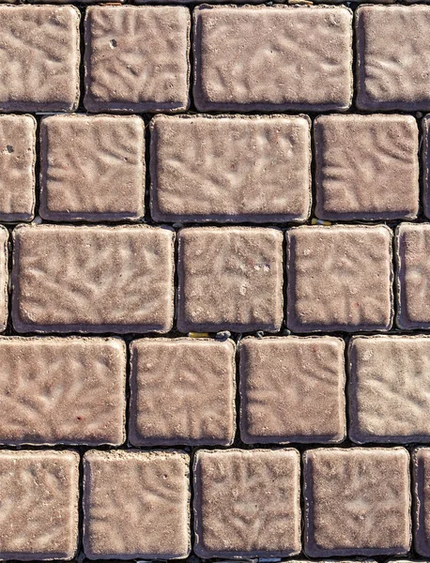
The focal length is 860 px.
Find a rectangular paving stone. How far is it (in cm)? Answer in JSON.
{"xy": [93, 278], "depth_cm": 94.2}
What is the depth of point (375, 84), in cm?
95.7
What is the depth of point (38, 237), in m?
0.943
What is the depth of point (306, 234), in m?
0.948
